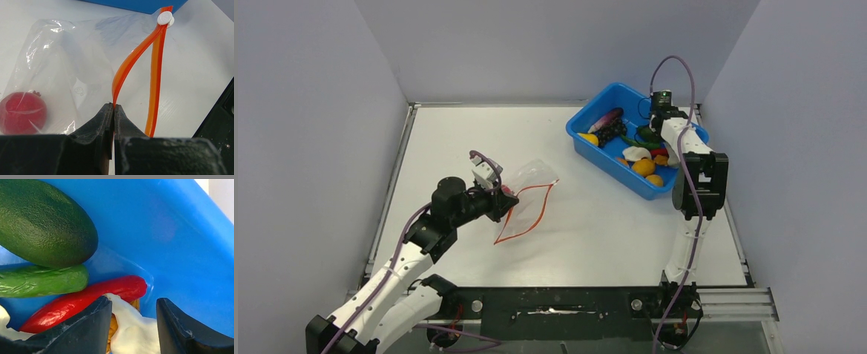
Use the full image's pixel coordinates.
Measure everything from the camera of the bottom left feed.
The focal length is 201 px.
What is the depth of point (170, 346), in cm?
8.6
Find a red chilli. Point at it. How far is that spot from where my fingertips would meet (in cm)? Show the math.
Where the fingertips would meet: at (133, 298), depth ≈ 14.9 cm
Red chilli: at (85, 298), depth ≈ 18.4 cm
Forward = object depth - fingertip depth = 18.4 - 14.9 = 3.5 cm
Right of the fingertips ≈ -4.4 cm
Down from the fingertips ≈ 0.4 cm
Straight-line distance = sqrt(forward^2 + right^2 + down^2) = sqrt(3.5^2 + (-4.4)^2 + 0.4^2) = 5.6 cm
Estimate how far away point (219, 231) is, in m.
0.12
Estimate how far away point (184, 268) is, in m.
0.19
